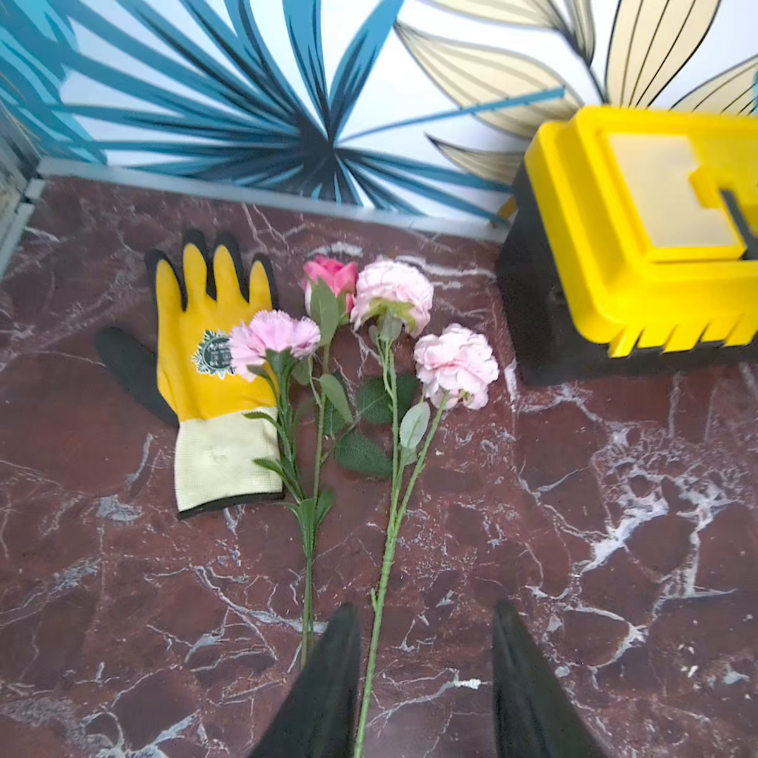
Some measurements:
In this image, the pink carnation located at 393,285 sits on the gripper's left.
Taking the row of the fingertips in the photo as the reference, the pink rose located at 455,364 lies above it.
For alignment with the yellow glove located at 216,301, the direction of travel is left.
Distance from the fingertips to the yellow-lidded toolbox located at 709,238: 30.9 centimetres.
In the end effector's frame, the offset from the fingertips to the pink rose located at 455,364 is 2.8 centimetres right, 6.9 centimetres down and 27.1 centimetres forward.
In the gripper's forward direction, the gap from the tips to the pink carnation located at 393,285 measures 29.5 centimetres.
